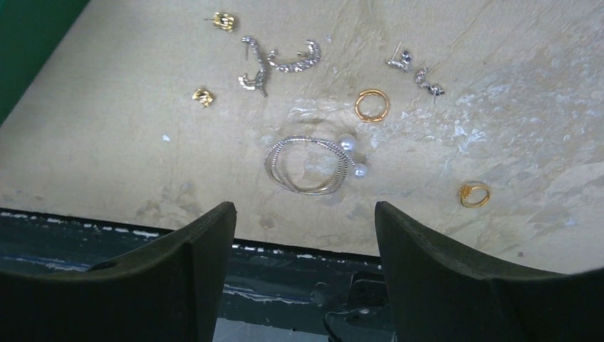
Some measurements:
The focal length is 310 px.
From the camera's viewpoint, should the gold stud @ (x=202, y=95) be moved right or left to close the sideways gap to the pearl bead @ (x=347, y=140)?
right
Would a gripper starting at the left edge of the image have less or more risk of hitting the gold stud @ (x=202, y=95) than one at the right edge?
more
